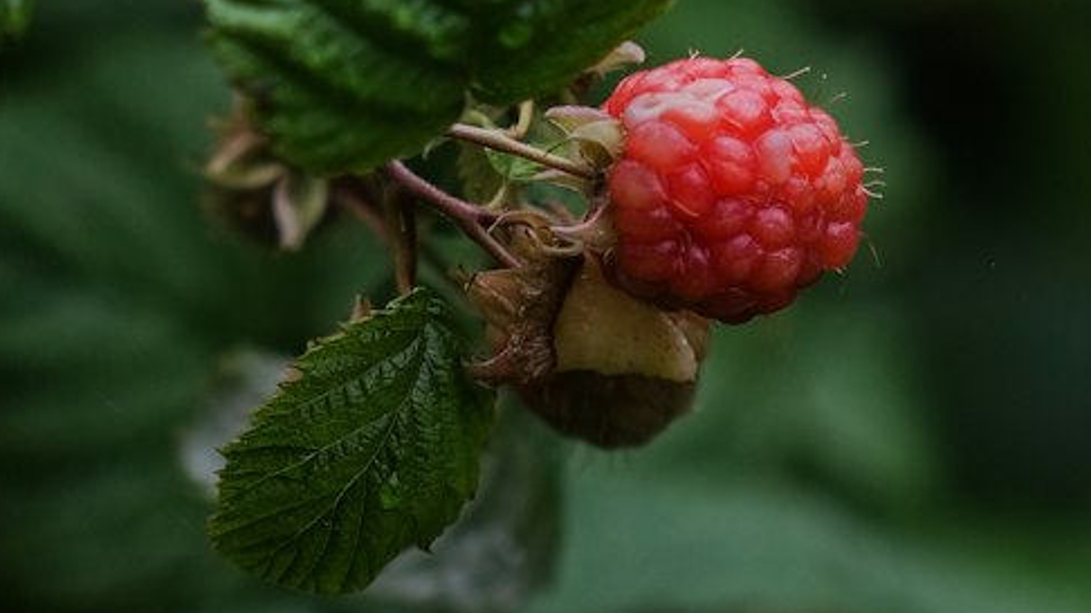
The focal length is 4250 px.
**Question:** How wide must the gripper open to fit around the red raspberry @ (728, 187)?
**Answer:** 0.6 inches.

